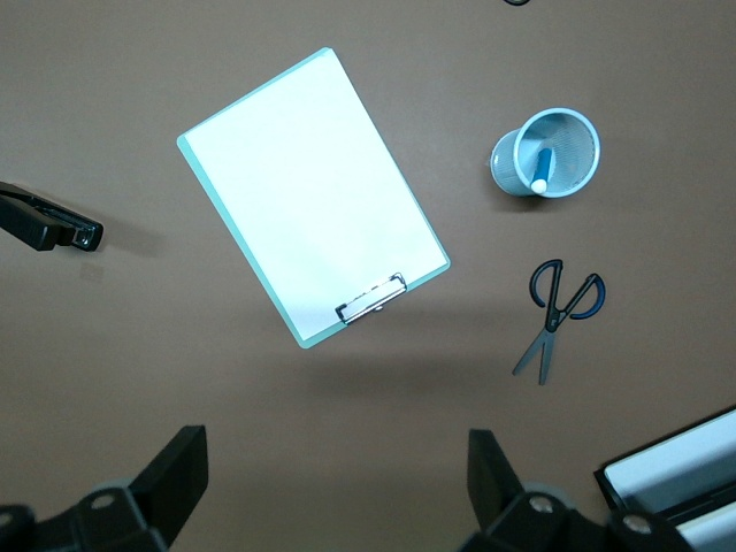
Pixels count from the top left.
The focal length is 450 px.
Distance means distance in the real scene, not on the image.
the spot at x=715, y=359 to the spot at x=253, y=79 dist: 27.2 inches.
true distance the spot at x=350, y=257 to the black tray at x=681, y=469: 20.2 inches.
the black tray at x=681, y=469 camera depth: 22.7 inches.
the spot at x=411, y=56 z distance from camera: 21.1 inches.
